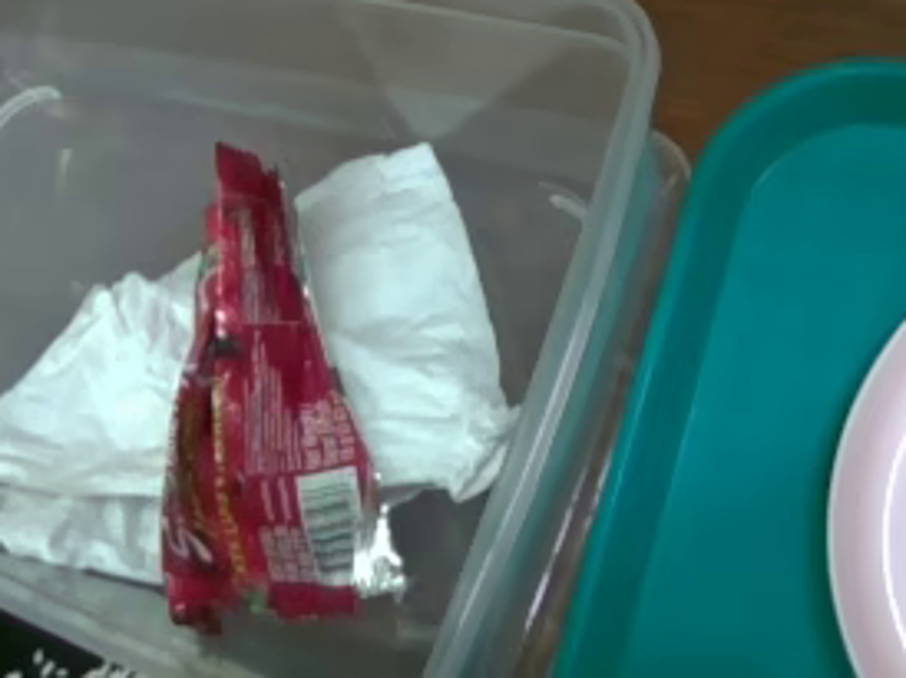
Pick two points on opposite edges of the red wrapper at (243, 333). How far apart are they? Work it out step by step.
Actual size: about 12.8 cm
Opposite edges: (218, 154), (283, 612)
Size in the image = sqrt((283 - 218)^2 + (612 - 154)^2) = 463 px
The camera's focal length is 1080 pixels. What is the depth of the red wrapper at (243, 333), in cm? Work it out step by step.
Depth = focal length * actual size / size in the image = 1080 * 12.8 / 463 = 29.9 cm
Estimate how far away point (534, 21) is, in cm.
26.5
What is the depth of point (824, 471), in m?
0.30
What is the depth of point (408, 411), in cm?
31.0
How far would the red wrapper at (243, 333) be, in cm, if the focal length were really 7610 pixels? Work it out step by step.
Depth = focal length * actual size / size in the image = 7610 * 12.8 / 463 = 210.4 cm
